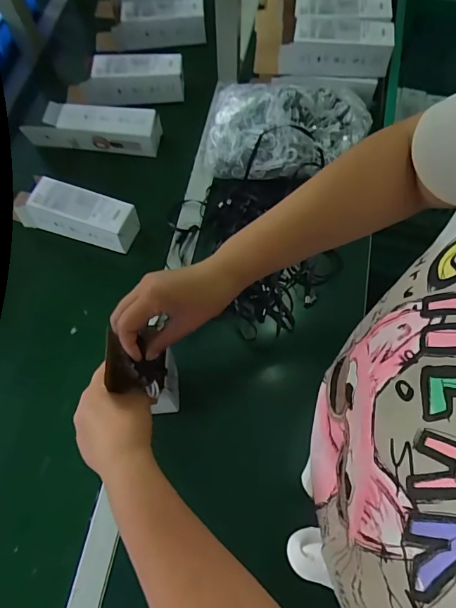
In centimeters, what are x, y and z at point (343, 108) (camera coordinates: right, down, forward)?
(20.9, -35.4, 73.1)

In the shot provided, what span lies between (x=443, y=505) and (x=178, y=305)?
259 mm

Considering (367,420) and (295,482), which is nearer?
(367,420)

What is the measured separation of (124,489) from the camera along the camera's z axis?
0.319 meters

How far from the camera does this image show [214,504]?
518mm

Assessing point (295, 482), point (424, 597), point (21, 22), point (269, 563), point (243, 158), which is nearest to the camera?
point (424, 597)

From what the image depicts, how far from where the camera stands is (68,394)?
24.13 inches

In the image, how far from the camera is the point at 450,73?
1029mm

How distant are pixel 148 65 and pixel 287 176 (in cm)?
37.3

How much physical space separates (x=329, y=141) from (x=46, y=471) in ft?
2.338

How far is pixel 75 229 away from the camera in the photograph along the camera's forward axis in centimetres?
69.0

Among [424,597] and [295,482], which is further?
[295,482]

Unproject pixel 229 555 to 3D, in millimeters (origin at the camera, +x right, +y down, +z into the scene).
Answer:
(1, 195, 313)

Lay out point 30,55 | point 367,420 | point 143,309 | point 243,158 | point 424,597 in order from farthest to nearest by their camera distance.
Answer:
1. point 30,55
2. point 243,158
3. point 143,309
4. point 367,420
5. point 424,597

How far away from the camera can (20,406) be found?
0.580m

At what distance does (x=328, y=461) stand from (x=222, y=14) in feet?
2.859

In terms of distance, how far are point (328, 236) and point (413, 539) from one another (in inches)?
11.47

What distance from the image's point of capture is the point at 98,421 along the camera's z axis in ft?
1.205

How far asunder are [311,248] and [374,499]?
0.259 metres

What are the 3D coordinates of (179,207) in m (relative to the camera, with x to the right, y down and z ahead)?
(-0.090, -0.177, 0.747)

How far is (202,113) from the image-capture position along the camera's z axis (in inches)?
33.78

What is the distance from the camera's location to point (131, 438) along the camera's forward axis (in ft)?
1.145

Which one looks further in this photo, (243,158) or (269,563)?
(243,158)
